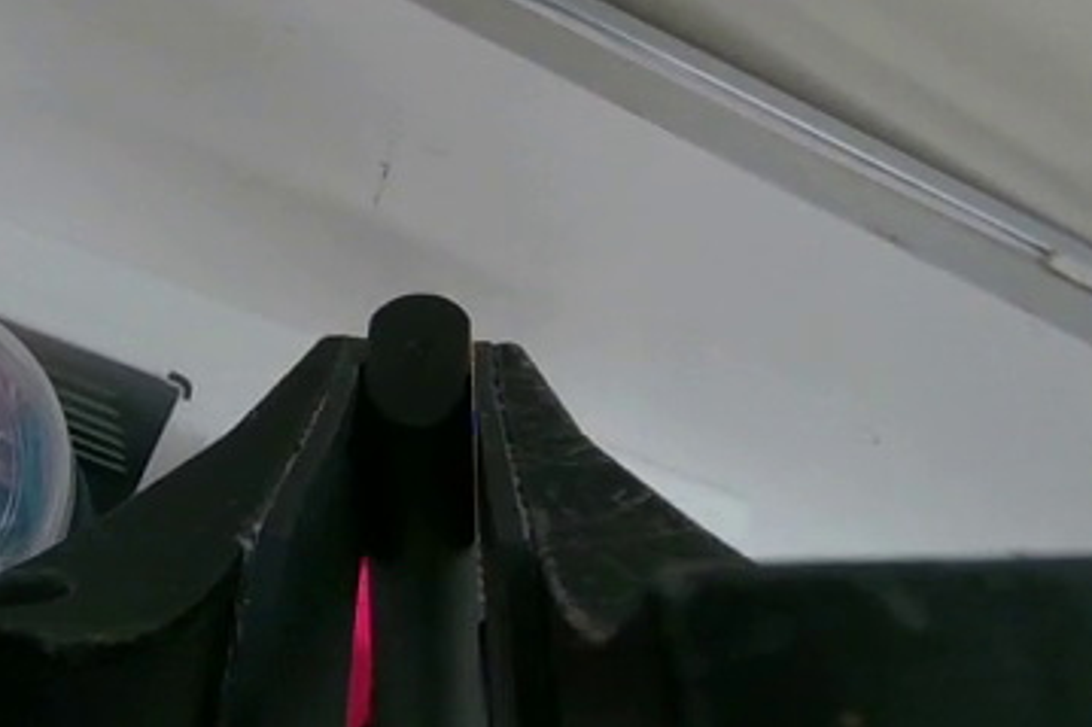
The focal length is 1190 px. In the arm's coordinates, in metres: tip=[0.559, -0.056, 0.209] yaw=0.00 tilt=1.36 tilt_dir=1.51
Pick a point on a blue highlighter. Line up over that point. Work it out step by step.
Blue highlighter: pixel (412, 415)
Spot straight below the gripper: (418, 362)
Offset right in the image: about -0.006 m
Offset up in the image: about -0.015 m
Image right, in the arm's axes = (cos(yaw), sin(yaw)) = (cos(0.00), sin(0.00)) = (1.000, 0.000)
Image up, in the arm's axes = (-sin(yaw), cos(yaw)) = (0.000, 1.000)
Move = offset right * image right + offset up * image up = -0.006 * (1.000, 0.000) + (-0.015) * (0.000, 1.000) = (-0.006, -0.015) m
Target = tip + move = (0.559, -0.056) + (-0.006, -0.015) = (0.553, -0.071) m
Length of the move = sqrt((-0.006)^2 + (-0.015)^2) = 0.016 m
Already lined up (within 0.02 m)? 0.016 < 0.02, so yes
